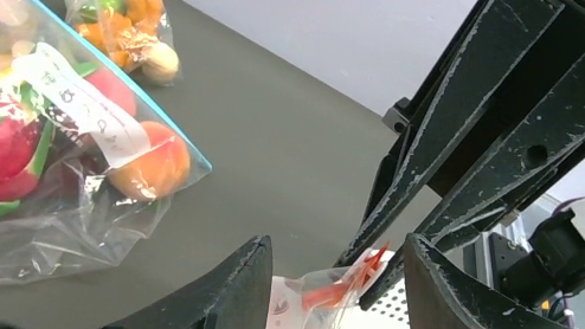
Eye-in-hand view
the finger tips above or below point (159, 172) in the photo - below
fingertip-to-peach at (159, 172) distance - 31.2 cm
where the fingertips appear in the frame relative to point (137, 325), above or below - above
